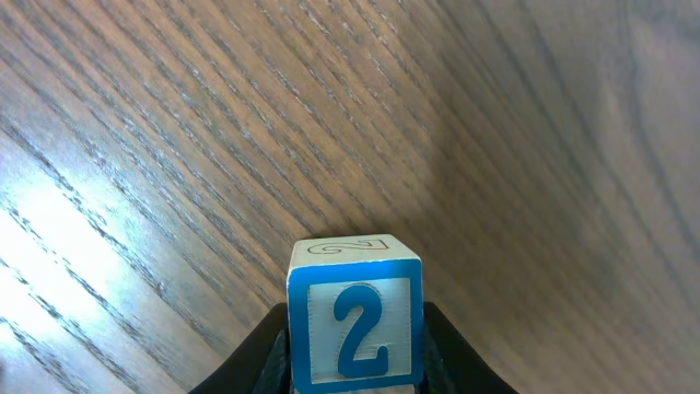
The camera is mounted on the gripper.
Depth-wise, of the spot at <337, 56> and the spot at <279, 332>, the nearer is the spot at <279, 332>.
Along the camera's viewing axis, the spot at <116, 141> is 9.4 cm out.
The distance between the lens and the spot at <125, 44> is 9.3 cm.
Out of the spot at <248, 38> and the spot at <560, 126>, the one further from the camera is the spot at <560, 126>.
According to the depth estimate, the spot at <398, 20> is 10.9 cm from the camera.
